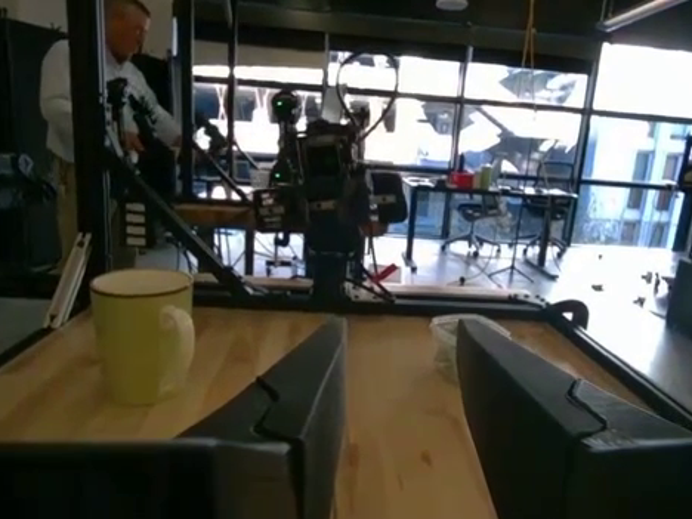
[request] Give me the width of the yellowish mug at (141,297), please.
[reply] Approx. 8.9 cm
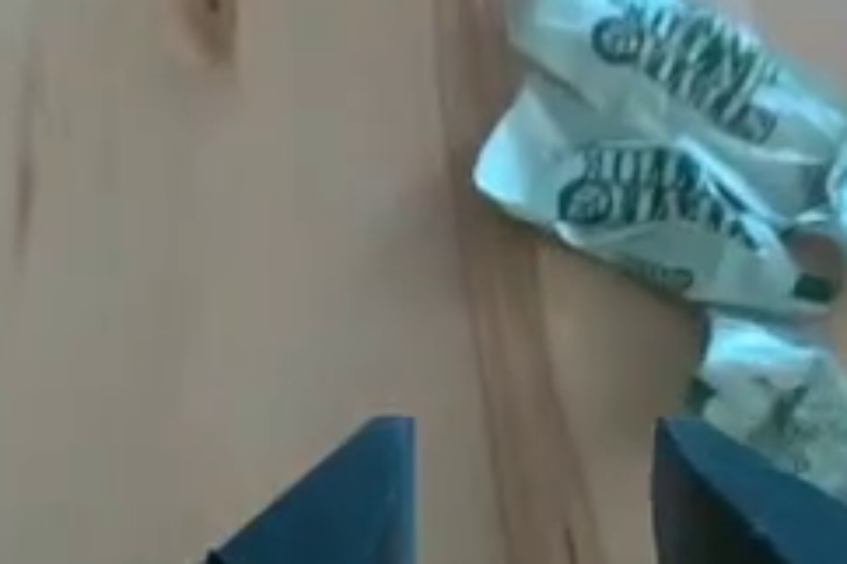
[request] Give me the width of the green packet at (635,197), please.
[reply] Approx. 2.1 cm
